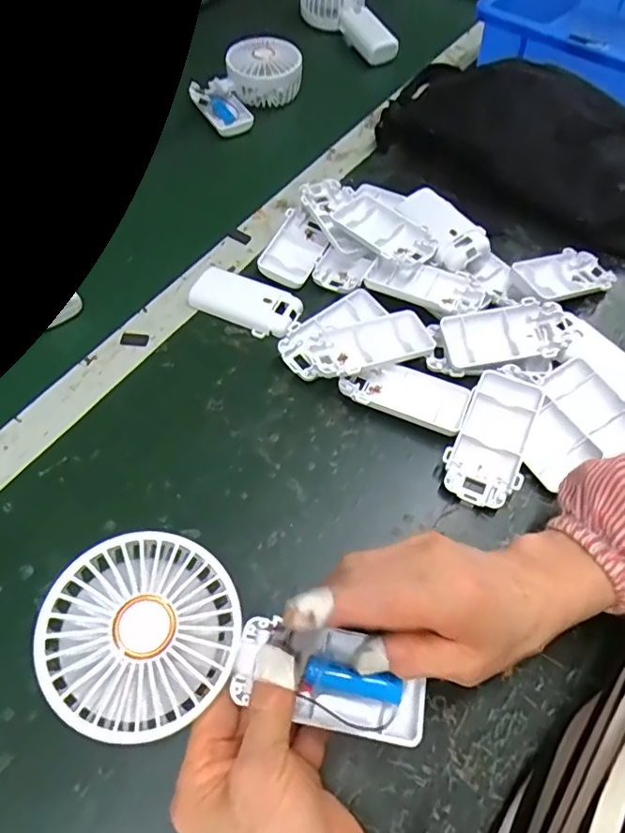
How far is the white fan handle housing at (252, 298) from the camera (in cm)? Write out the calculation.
Edge pixels: (196, 280), (295, 324)
Real span ~ 9.0 cm
Span in the image = sqrt((295 - 196)**2 + (324 - 280)**2) = 108 px
Focal length ~ 520 px
Depth = focal length * real span / span in the image = 520 * 9.0 / 108 = 43.3 cm
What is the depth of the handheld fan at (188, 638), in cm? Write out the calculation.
Edge pixels: (36, 680), (425, 683)
Real span ~ 18.3 cm
Span in the image = sqrt((425 - 36)**2 + (683 - 680)**2) = 389 px
Depth = focal length * real span / span in the image = 520 * 18.3 / 389 = 24.5 cm
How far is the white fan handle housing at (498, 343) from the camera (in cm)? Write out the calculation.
Edge pixels: (426, 362), (570, 333)
Real span ~ 11.3 cm
Span in the image = sqrt((570 - 426)**2 + (362 - 333)**2) = 147 px
Depth = focal length * real span / span in the image = 520 * 11.3 / 147 = 40.0 cm
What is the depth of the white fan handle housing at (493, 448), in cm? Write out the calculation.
Edge pixels: (513, 376), (471, 504)
Real span ~ 9.4 cm
Span in the image = sqrt((513 - 471)**2 + (504 - 376)**2) = 135 px
Depth = focal length * real span / span in the image = 520 * 9.4 / 135 = 36.2 cm
